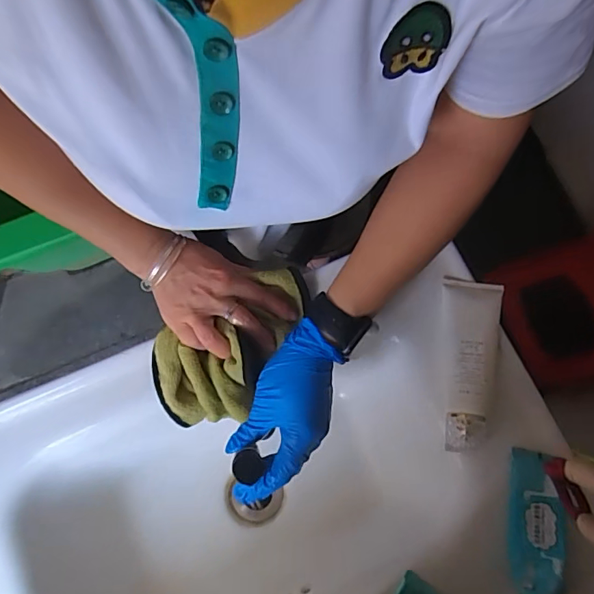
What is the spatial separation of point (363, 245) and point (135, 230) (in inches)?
7.96

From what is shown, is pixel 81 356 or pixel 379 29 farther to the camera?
pixel 81 356

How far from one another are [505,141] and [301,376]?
239 millimetres

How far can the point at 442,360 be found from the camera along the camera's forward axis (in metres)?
0.471

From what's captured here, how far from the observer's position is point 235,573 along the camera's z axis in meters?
0.477

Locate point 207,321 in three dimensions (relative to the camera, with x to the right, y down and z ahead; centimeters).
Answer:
(-8.1, 2.2, 42.3)

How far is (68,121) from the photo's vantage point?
0.258 meters

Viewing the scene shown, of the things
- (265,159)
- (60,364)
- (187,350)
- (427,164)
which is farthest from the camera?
(60,364)

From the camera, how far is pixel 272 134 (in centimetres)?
27.3

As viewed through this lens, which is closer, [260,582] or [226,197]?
[226,197]

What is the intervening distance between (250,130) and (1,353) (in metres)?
1.292

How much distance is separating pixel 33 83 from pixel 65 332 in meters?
1.169

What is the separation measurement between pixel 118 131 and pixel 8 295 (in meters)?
1.245

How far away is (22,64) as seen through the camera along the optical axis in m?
0.235

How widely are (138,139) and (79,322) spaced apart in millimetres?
1159

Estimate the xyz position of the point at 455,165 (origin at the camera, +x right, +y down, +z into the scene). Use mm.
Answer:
(124, -103, 370)

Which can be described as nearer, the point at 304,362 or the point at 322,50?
the point at 322,50

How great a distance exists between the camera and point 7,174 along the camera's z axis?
0.376 meters

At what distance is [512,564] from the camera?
421 mm

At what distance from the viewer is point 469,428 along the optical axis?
434 millimetres

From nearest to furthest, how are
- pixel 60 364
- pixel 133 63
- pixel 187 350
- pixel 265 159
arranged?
pixel 133 63 < pixel 265 159 < pixel 187 350 < pixel 60 364

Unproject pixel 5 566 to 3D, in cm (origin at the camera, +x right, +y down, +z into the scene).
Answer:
(-25.5, 23.6, 41.3)

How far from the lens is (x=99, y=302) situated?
1.309 meters
